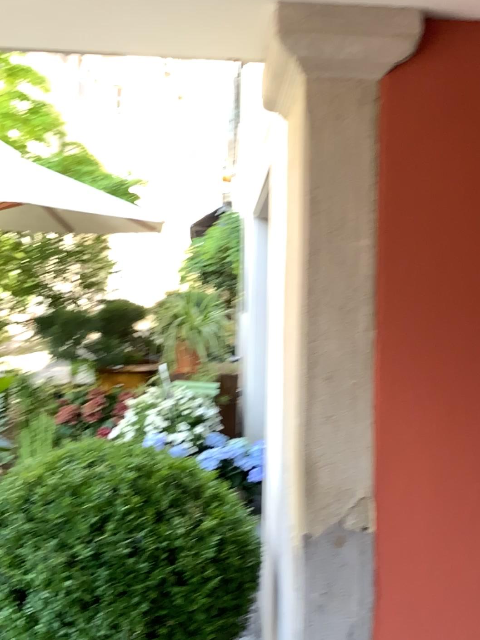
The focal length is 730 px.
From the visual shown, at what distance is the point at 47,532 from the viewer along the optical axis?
1987 mm

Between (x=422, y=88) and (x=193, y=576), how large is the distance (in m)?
1.40

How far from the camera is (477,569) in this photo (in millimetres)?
1786

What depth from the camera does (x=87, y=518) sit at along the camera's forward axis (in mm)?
2013

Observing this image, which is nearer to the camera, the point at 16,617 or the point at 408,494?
the point at 408,494

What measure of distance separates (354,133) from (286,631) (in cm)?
124

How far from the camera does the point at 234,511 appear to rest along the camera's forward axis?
7.29 ft

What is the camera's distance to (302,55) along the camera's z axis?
5.62 feet

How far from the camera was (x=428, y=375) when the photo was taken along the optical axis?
5.82 feet

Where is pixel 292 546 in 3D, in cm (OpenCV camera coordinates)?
(13, 55, 179)

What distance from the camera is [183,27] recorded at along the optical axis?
183 cm

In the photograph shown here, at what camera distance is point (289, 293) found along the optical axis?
1.79 metres

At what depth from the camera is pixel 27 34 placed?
1.89 m

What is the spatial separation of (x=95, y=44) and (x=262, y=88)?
19.2 inches

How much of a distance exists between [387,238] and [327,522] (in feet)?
2.31

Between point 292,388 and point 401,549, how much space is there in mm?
475

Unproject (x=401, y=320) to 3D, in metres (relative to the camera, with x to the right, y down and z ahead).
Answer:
(0.40, 0.00, 1.77)

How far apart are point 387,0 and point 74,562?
5.22 ft

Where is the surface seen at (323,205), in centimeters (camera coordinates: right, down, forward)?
(20, -28, 176)
